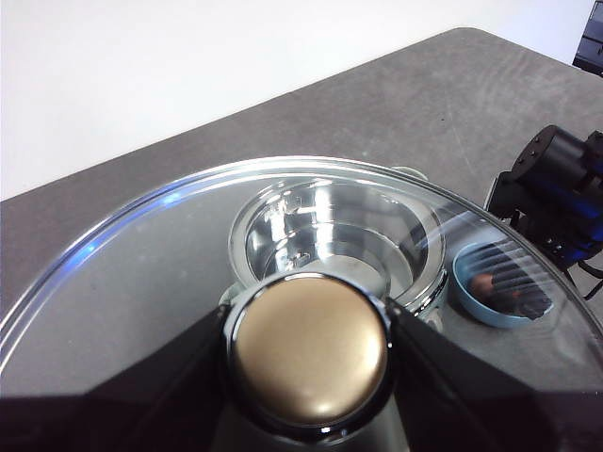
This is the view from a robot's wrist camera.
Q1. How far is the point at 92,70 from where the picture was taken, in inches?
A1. 28.7 in

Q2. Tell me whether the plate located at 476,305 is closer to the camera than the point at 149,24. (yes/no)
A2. yes

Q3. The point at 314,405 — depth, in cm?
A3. 9.3 cm

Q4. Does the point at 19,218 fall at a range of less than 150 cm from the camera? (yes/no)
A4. yes

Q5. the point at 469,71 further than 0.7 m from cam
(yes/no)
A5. yes

